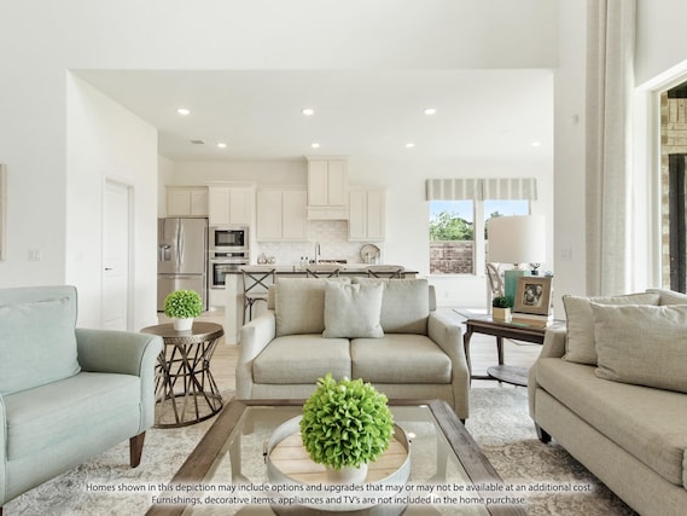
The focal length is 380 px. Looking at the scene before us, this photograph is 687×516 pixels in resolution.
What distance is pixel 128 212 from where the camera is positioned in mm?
4751

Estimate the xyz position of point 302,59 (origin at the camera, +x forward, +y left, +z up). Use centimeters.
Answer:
(362, 39, 188)

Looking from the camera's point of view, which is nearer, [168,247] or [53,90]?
[53,90]

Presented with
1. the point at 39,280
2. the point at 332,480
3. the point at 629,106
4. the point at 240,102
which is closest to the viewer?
the point at 332,480

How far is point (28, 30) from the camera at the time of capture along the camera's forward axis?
11.7ft

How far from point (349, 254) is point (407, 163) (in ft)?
6.68

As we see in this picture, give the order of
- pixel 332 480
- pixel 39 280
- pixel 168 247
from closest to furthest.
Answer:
pixel 332 480 → pixel 39 280 → pixel 168 247

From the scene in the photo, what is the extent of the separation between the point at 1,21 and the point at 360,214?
16.8 feet

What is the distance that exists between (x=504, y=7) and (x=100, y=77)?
13.0ft

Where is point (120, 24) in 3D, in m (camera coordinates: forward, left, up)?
(3.58, 2.11, 2.20)

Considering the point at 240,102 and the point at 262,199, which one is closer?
the point at 240,102

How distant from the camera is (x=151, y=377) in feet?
6.49

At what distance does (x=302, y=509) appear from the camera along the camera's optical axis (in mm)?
1049

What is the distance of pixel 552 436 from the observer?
79.9 inches

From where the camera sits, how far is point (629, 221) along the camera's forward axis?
8.94ft

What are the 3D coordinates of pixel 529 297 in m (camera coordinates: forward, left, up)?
(2.83, -1.36, -0.29)

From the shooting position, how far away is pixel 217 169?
7.15m

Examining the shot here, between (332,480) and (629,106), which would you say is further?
(629,106)

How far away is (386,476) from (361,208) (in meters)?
6.01

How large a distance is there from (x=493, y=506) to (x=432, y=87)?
12.8 ft

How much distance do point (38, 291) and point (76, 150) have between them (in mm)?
2233

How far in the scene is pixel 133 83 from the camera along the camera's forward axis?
3886 mm

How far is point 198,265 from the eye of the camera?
6.57 metres
